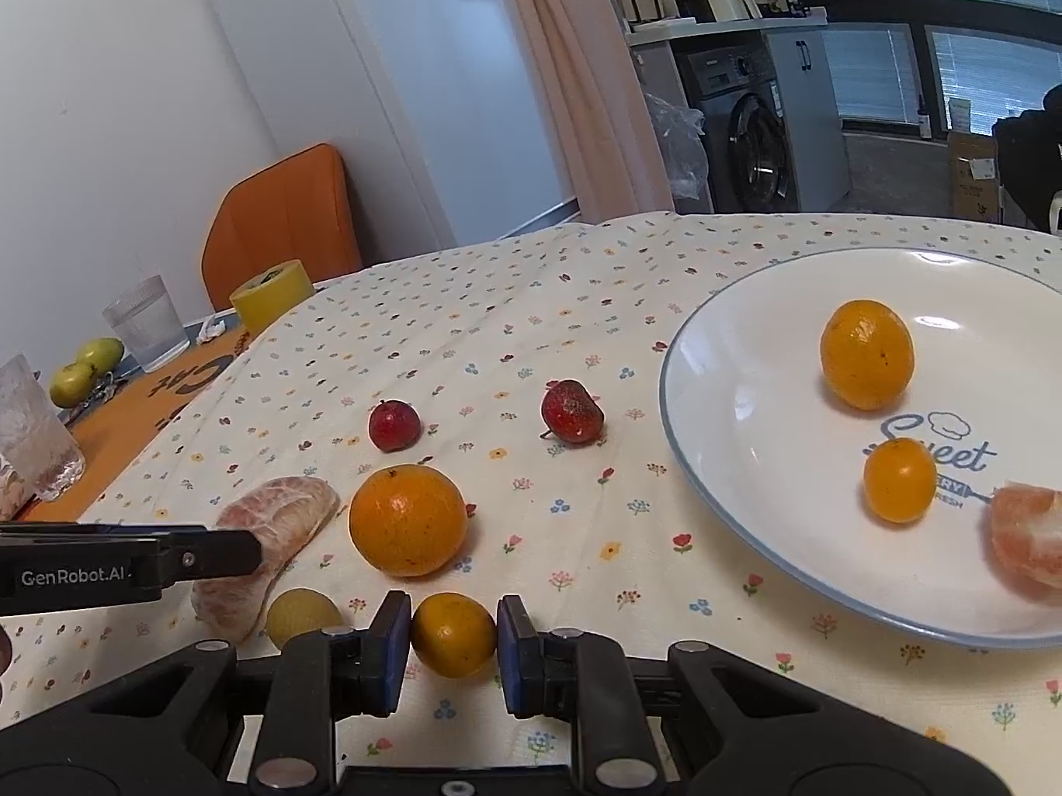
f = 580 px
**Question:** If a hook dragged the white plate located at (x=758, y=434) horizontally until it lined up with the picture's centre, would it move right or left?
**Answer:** left

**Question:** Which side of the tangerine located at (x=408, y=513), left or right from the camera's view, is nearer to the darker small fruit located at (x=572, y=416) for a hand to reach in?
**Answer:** right

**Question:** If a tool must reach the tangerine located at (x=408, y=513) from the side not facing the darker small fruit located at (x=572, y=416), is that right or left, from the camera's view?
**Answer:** left

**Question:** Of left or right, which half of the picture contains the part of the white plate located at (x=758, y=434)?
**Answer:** right

